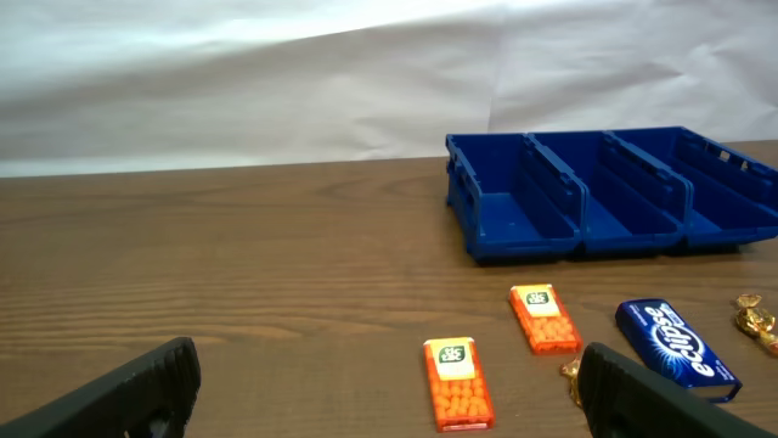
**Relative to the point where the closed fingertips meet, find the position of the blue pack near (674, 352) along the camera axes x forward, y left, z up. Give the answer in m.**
(0.176, -0.204, -0.056)

